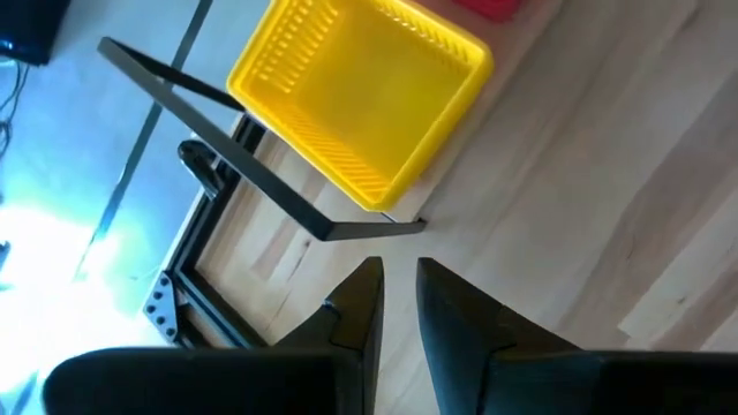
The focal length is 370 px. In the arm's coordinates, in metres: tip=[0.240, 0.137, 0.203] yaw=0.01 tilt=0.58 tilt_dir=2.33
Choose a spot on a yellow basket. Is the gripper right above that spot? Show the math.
Yellow basket: at (359, 98)
Where the gripper would land: (493, 249)
Offset right in the picture ~ -0.096 m
Offset up in the picture ~ 0.123 m
Picture right, in the arm's axes = (cos(yaw), sin(yaw)) = (cos(0.01), sin(0.01)) = (1.000, 0.010)
Picture up, in the arm's axes = (-sin(yaw), cos(yaw)) = (-0.010, 1.000)
Move = offset right * picture right + offset up * picture up = -0.096 * (1.000, 0.010) + 0.123 * (-0.010, 1.000) = (-0.097, 0.122) m
Target = tip + move = (0.240, 0.137) + (-0.097, 0.122) = (0.143, 0.259) m
Distance to move = sqrt((-0.097)**2 + 0.122**2) = 0.156 m
Lined up (within 0.02 m)? 0.156 >= 0.02, so no
